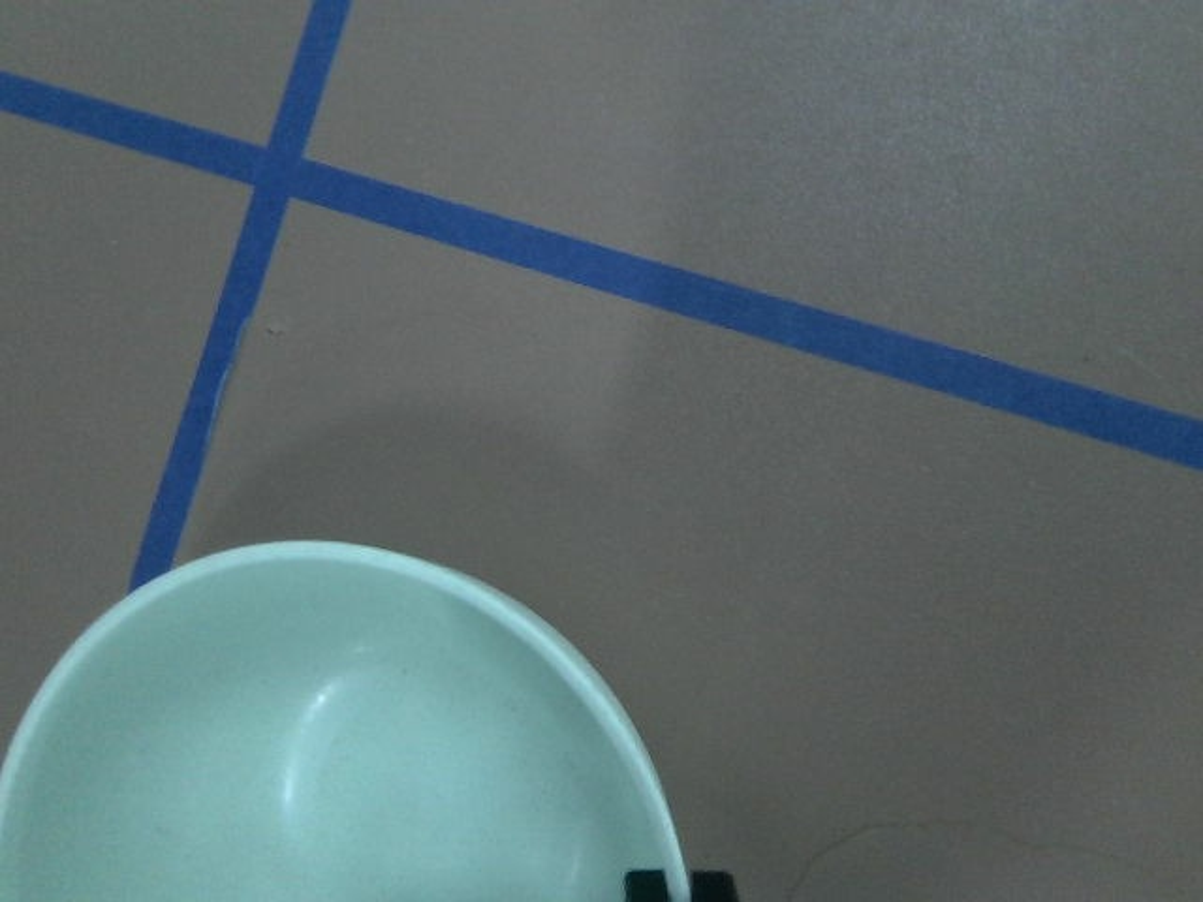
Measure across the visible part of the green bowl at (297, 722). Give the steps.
Real size ≈ 11.9 cm
Opposite edges: (23, 722), (628, 722)
Apparent size = 628 - 23 = 605 px
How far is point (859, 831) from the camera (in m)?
0.192
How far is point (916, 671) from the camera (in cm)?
19.1
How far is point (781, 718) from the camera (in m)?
0.195
